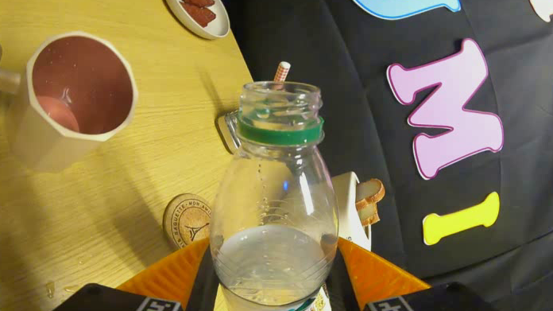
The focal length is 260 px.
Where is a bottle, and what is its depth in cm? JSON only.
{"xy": [275, 210], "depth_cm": 9.3}
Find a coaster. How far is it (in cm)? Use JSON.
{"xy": [186, 219], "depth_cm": 27.3}
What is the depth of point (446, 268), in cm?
68.1
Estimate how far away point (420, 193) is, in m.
0.645
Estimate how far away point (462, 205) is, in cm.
61.7
